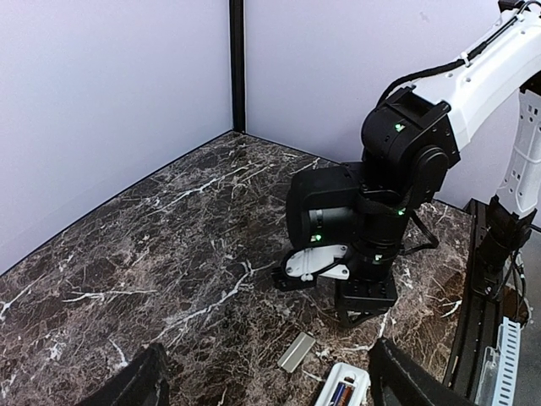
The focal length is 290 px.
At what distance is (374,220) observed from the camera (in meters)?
0.255

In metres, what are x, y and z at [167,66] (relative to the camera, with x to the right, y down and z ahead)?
(-0.235, -0.338, 0.631)

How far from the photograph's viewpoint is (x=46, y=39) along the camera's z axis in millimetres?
368

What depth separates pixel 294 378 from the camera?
0.311 metres

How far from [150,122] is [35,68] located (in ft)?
1.047

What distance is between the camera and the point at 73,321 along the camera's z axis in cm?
35.3

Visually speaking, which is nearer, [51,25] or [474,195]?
[51,25]

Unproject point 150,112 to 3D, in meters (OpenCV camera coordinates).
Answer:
(-0.275, -0.223, 0.642)

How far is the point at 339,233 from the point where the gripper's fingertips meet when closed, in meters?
0.170

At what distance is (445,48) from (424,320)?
54.2cm

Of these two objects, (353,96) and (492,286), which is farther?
(353,96)

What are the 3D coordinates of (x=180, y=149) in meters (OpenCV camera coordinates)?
(-0.230, -0.152, 0.771)

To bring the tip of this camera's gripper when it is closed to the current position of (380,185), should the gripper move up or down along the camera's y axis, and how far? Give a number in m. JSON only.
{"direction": "up", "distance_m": 0.070}

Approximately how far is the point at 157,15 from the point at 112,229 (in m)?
0.488

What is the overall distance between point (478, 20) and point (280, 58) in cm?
52.7

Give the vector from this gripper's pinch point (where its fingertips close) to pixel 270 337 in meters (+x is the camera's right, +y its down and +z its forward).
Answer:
(0.006, 0.123, 0.265)

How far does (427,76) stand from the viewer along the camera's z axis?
0.744 ft

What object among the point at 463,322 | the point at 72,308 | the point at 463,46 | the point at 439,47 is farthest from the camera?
the point at 439,47

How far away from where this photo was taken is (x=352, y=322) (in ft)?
1.134

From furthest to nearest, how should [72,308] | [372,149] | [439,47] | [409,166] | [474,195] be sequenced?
[474,195] → [439,47] → [72,308] → [372,149] → [409,166]

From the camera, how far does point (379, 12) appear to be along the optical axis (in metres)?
0.520

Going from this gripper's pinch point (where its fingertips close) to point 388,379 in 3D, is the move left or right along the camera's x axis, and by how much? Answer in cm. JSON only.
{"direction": "right", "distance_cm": 3.7}

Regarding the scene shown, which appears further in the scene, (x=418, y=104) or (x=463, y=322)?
(x=463, y=322)

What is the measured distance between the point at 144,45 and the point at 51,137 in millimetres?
288

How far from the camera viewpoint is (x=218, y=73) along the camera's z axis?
78.3 cm

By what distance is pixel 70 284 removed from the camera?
40.7 centimetres

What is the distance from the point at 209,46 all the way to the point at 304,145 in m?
0.400
